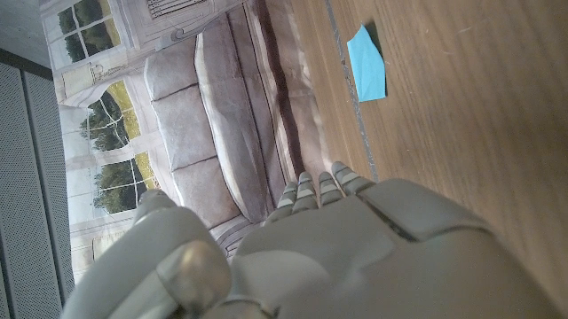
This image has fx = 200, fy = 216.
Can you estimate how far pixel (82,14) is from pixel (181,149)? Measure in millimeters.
About 560 millimeters.
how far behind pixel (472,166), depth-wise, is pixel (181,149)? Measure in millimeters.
About 423 millimeters.
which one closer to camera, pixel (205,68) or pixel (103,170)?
Pixel (205,68).
